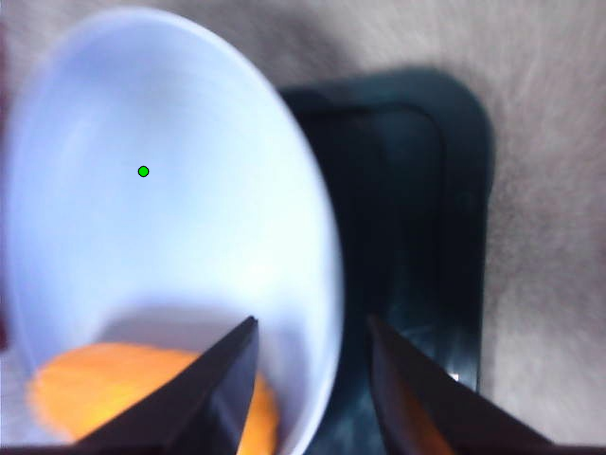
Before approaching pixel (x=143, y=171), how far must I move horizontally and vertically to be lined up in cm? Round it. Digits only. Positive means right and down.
[-8, -2]
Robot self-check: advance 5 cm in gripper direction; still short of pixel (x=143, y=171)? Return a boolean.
true
